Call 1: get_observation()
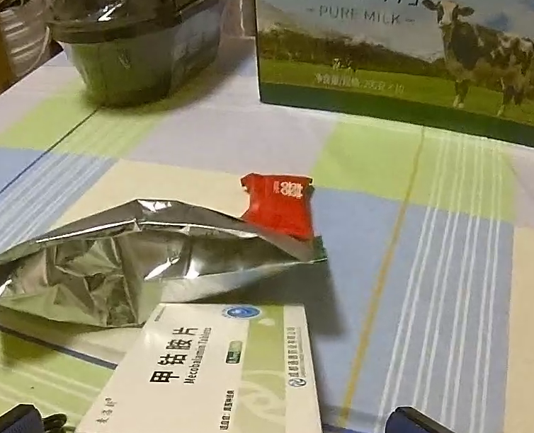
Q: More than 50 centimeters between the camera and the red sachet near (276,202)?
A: No
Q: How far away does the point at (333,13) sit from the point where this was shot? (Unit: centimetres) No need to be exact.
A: 38 centimeters
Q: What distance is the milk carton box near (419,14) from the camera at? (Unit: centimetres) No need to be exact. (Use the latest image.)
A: 36 centimeters
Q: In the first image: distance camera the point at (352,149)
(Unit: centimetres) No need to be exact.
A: 39 centimeters
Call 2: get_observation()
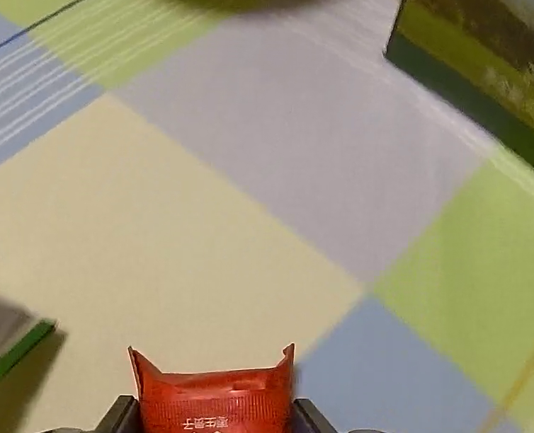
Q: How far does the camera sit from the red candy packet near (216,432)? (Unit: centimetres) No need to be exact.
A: 13 centimeters
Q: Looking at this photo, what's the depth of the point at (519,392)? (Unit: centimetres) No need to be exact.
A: 17 centimeters
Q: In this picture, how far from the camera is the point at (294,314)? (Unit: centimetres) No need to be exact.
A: 18 centimeters
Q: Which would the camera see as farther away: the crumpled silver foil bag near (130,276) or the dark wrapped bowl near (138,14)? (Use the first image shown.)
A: The dark wrapped bowl
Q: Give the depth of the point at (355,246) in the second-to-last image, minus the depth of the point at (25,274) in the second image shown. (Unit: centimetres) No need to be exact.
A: 13 centimeters
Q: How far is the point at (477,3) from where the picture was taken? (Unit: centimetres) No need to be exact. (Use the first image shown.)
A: 34 centimeters
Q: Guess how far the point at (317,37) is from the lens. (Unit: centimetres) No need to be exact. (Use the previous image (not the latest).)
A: 40 centimeters
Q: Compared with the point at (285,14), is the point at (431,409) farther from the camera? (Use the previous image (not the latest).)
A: No
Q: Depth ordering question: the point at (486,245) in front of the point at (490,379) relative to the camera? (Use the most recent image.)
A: No
